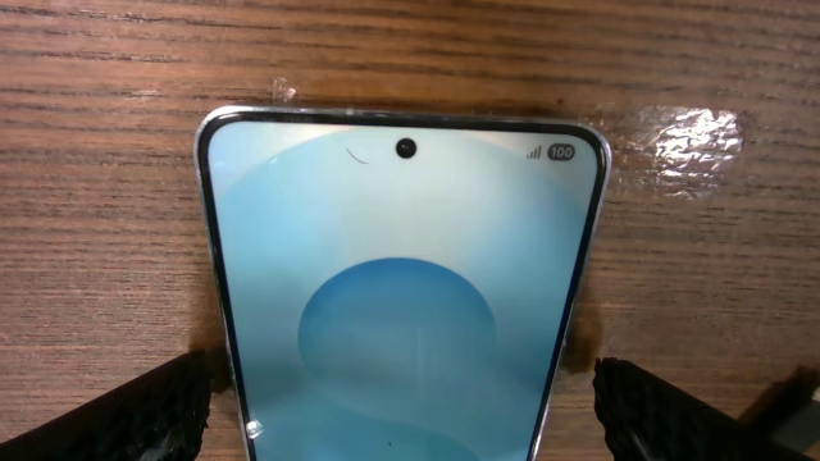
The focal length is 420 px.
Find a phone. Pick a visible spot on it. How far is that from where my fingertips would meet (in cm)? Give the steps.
Where the fingertips would meet: at (406, 378), depth ≈ 9.5 cm
Phone: at (402, 223), depth ≈ 7.7 cm
Ahead = object depth − fingertip depth = 7.7 − 9.5 = -1.8 cm
Right of the fingertips ≈ 0.0 cm
Down from the fingertips ≈ -3.5 cm
Total distance = √(ahead² + right² + down²) = √((-1.8)² + 0.0² + (-3.5)²) = 3.9 cm
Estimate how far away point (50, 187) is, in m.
0.08
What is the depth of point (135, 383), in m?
0.07
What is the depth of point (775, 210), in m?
0.09
